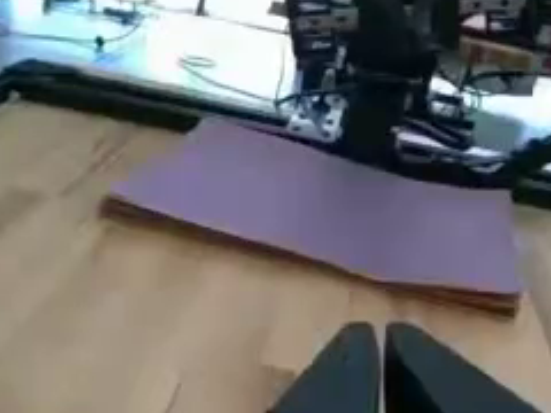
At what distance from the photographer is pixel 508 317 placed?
1.720 feet

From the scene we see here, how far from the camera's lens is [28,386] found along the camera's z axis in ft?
1.17

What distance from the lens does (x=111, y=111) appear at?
2.660 ft

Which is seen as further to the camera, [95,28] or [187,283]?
[95,28]

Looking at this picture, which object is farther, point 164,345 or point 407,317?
point 407,317

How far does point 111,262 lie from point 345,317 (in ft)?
0.50

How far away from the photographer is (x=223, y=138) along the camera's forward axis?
730mm

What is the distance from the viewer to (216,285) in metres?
0.47

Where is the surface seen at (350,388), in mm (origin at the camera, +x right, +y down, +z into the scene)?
(8, 20, 79)

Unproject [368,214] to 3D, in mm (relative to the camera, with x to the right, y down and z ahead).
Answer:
(78, 7, 617)

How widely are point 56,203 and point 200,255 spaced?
0.401 ft

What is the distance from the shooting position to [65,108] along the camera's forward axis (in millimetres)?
799

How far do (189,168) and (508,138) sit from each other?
0.39 m

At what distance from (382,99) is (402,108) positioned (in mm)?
22

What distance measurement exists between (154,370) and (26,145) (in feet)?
1.13

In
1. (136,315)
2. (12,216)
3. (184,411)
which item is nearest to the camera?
(184,411)

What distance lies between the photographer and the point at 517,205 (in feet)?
2.54

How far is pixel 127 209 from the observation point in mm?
563

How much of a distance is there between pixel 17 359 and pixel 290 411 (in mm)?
333

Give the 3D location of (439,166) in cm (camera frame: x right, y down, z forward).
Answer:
(16.9, -4.1, 75.9)

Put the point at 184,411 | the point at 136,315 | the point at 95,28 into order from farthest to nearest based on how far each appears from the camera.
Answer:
the point at 95,28 → the point at 136,315 → the point at 184,411

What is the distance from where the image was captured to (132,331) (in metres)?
0.41

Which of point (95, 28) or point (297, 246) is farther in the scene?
point (95, 28)
